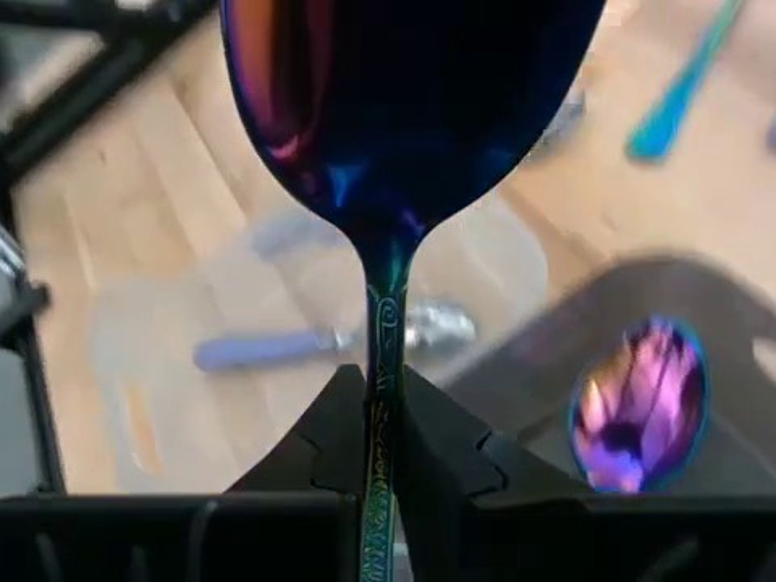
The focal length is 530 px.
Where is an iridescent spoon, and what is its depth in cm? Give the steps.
Position in the image: (639, 406)
Edge pixels: (582, 470), (703, 355)
Span in the image = √((703 - 582)² + (470 - 355)²) = 167 px
Physical span ≈ 5.7 cm
Depth = focal length · physical span / span in the image = 530 · 5.7 / 167 = 18.1 cm
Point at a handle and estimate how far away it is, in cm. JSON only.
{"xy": [227, 353], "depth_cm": 31.3}
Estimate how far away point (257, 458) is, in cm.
28.4
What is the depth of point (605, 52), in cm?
29.7
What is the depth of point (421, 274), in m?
0.288
